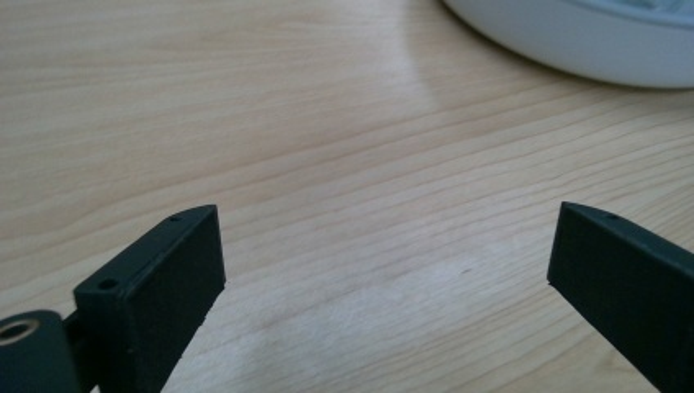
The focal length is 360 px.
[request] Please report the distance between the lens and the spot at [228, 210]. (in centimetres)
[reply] It's 16 centimetres away.
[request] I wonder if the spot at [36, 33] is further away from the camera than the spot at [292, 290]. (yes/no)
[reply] yes
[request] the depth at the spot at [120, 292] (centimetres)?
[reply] Its depth is about 6 centimetres.
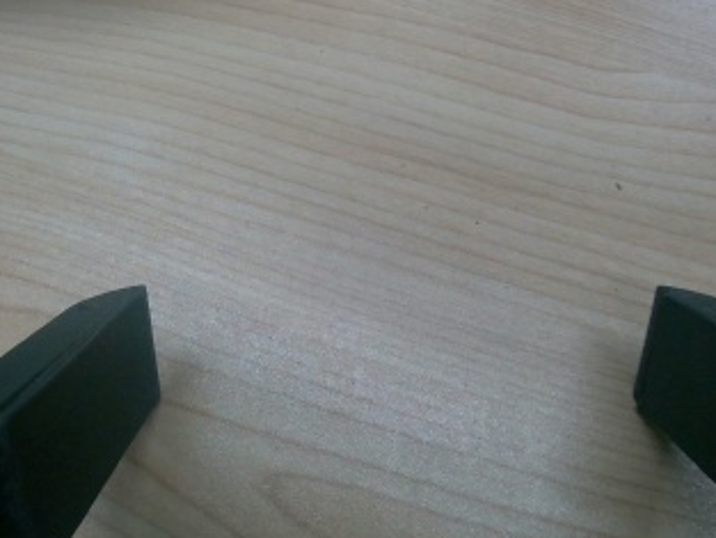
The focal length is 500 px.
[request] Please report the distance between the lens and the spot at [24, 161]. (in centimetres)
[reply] It's 12 centimetres away.
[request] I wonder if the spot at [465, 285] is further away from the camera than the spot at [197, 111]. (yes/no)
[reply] no
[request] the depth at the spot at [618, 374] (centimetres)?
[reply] Its depth is about 10 centimetres.
